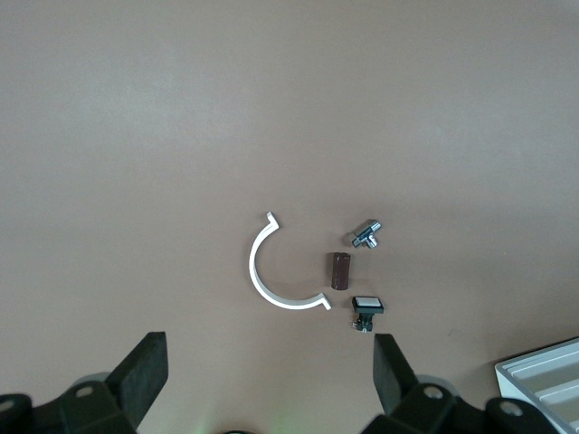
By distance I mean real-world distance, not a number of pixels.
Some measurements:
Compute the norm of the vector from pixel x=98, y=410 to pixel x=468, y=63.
65.9 centimeters or so.

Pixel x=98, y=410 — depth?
Roughly 9.5 centimeters from the viewpoint.

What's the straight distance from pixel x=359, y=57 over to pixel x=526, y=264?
The distance is about 47.8 centimeters.

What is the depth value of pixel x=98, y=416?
Depth: 9.1 centimeters.

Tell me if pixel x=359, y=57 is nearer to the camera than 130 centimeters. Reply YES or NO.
YES

